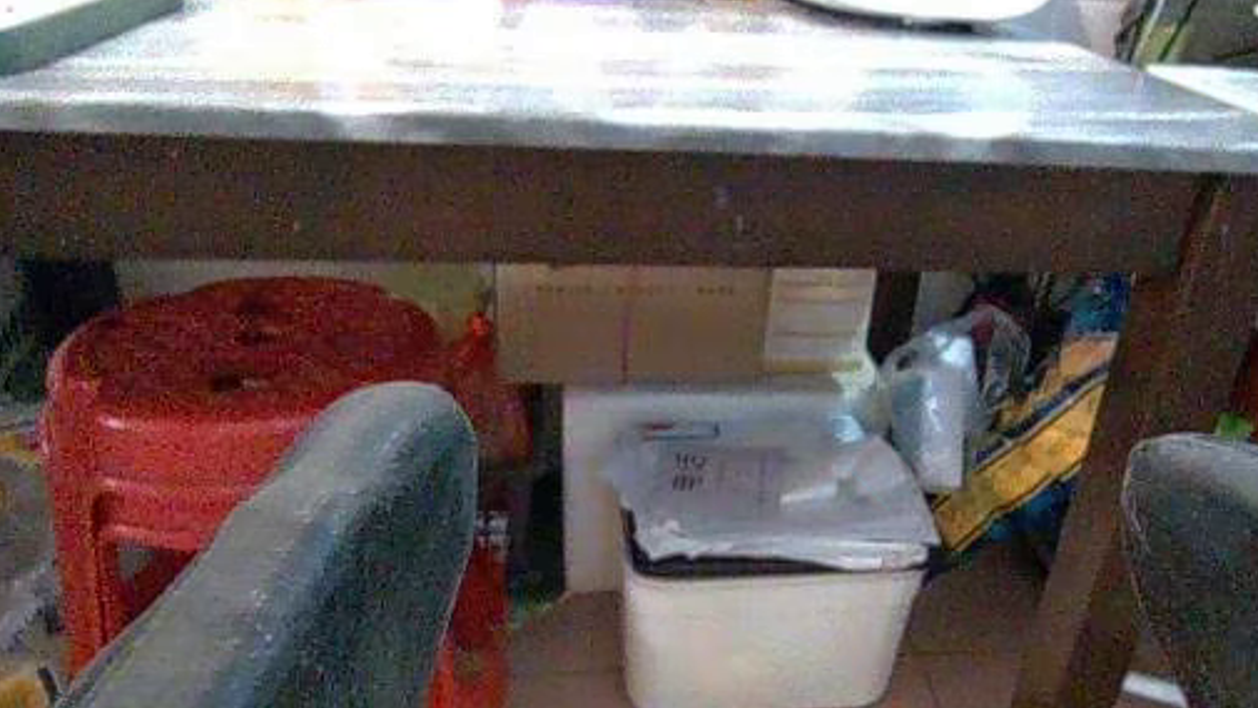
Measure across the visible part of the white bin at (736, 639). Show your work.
True span ≈ 28.2 cm
Opposite edges: (626, 634), (895, 648)
Apparent span = √((895 - 626)² + (648 - 634)²) = 269 px
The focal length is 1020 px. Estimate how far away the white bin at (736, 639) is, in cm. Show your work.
Distance from the camera = focal length × true span / apparent span = 1020 × 28.2 / 269 = 106.9 cm
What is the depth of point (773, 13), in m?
0.93
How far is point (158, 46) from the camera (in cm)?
60.0
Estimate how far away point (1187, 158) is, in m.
0.59
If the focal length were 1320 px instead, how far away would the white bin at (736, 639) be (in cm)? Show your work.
Distance from the camera = focal length × true span / apparent span = 1320 × 28.2 / 269 = 138.4 cm
